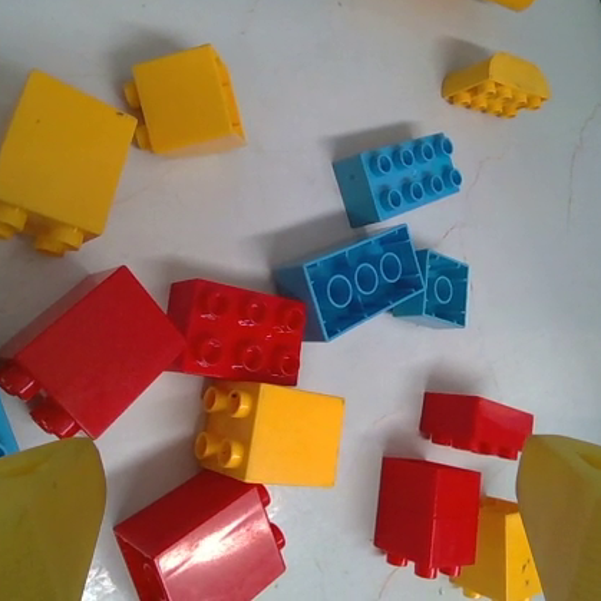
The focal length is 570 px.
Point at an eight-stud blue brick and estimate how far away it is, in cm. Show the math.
Location: (367, 277)
Opposite edges: (339, 249), (364, 320)
Span in the image = sqrt((364 - 339)**2 + (320 - 249)**2) = 75 px
Actual span ~ 3.1 cm
Distance from the camera = focal length * actual span / span in the image = 570 * 3.1 / 75 = 23.6 cm
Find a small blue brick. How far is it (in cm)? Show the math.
Location: (387, 181)
Opposite edges: (389, 146), (409, 210)
Span in the image = sqrt((409 - 389)**2 + (210 - 146)**2) = 67 px
Actual span ~ 3.1 cm
Distance from the camera = focal length * actual span / span in the image = 570 * 3.1 / 67 = 26.4 cm
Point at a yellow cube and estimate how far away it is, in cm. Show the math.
Location: (268, 435)
Opposite edges: (206, 426), (338, 443)
Span in the image = sqrt((338 - 206)**2 + (443 - 426)**2) = 133 px
Actual span ~ 4.7 cm
Distance from the camera = focal length * actual span / span in the image = 570 * 4.7 / 133 = 20.1 cm
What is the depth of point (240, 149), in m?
0.230
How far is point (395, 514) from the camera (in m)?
0.243
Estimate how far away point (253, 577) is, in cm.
17.5
